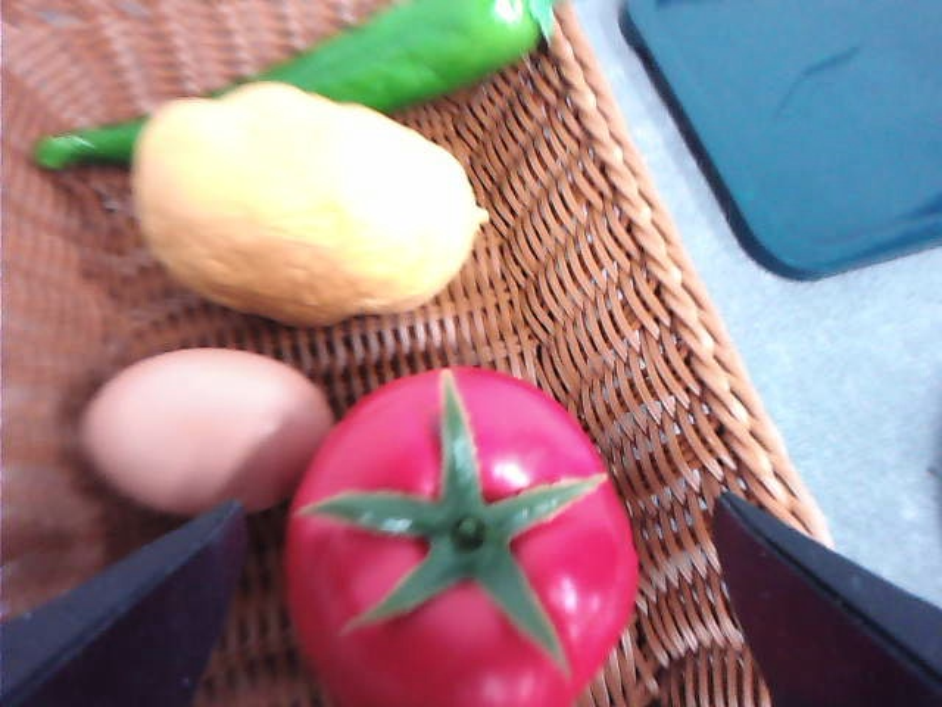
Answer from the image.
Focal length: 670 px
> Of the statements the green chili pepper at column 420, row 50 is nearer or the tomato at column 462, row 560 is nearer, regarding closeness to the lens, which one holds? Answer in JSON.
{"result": "the tomato is nearer"}
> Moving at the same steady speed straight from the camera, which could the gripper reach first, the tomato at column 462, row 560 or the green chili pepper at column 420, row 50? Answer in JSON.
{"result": "the tomato"}
